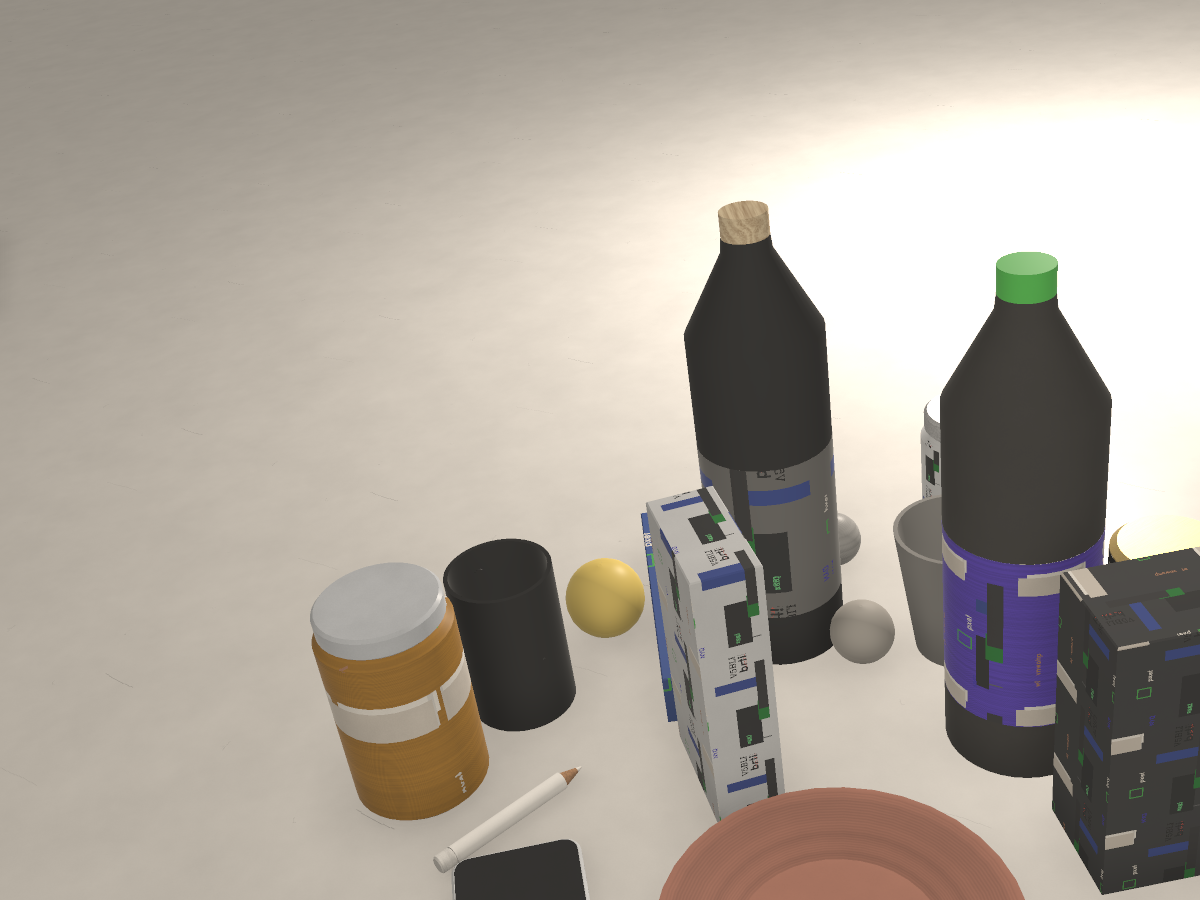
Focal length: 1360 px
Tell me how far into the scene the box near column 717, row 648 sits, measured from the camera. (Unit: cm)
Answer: 73.6cm
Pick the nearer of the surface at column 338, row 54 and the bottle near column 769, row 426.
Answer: the bottle near column 769, row 426
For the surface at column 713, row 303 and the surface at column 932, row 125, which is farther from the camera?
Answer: the surface at column 932, row 125
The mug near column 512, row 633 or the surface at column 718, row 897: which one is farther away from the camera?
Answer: the mug near column 512, row 633
